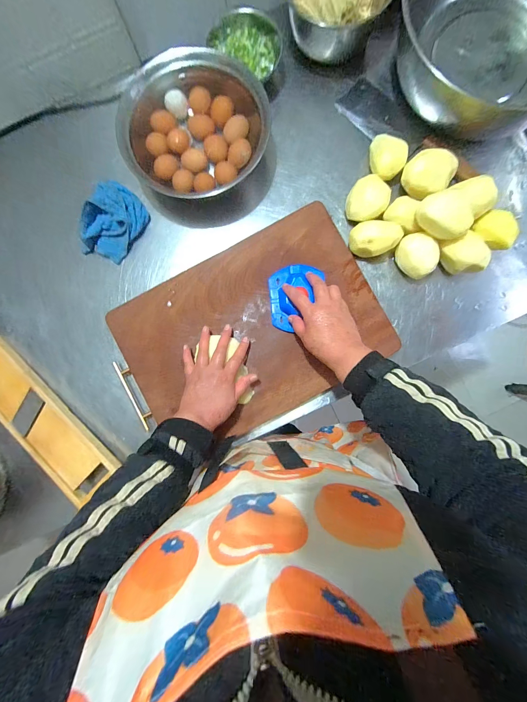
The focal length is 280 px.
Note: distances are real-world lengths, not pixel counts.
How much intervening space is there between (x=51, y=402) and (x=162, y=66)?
2.130 feet

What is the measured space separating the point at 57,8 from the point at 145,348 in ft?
1.925

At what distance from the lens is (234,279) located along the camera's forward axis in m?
0.544

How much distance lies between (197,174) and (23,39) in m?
0.359

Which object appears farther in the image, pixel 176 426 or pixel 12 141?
pixel 12 141

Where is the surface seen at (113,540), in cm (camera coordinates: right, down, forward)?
(-15.6, 19.7, 29.3)

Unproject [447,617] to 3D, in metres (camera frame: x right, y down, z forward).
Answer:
(0.102, 0.148, 0.156)

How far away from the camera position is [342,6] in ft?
1.703

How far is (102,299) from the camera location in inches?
23.27

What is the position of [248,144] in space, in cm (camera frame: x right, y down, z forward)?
(-2.9, -39.7, 54.2)

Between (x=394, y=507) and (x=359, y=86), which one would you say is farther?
(x=359, y=86)

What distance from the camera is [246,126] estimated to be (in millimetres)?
540

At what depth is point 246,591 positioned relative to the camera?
15.9 centimetres

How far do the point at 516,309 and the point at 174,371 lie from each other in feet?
2.312

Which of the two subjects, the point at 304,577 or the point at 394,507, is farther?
the point at 394,507

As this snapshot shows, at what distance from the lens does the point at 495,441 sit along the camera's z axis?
286 millimetres

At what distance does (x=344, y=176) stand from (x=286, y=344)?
14.38 inches

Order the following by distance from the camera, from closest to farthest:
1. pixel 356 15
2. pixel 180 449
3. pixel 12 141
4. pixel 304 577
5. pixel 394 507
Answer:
pixel 304 577, pixel 394 507, pixel 180 449, pixel 356 15, pixel 12 141

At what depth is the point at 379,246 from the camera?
1.704ft

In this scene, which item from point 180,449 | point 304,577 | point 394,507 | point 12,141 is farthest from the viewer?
point 12,141

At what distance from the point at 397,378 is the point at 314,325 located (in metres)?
0.142

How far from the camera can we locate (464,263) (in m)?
0.505

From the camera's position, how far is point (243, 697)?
12.9cm
